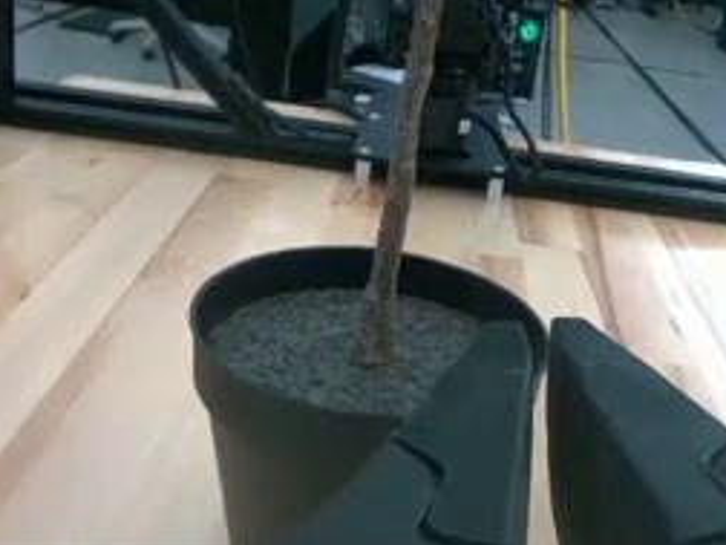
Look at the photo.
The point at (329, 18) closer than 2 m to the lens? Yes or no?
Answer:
yes
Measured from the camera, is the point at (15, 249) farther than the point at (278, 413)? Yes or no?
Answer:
yes
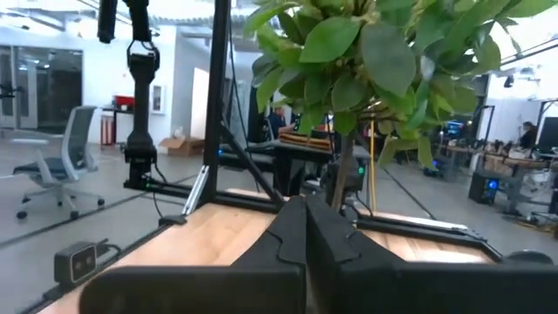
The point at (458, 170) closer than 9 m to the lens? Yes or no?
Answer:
yes
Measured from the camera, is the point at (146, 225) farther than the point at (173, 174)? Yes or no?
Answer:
no
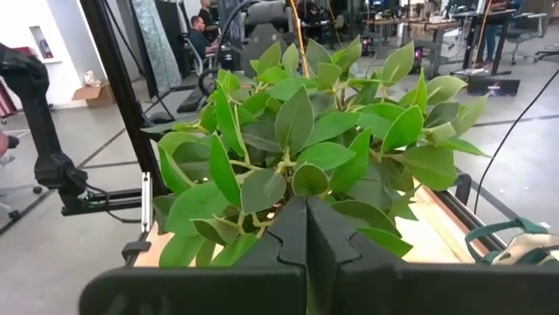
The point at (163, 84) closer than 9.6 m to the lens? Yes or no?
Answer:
yes
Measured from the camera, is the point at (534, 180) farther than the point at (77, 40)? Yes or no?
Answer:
no
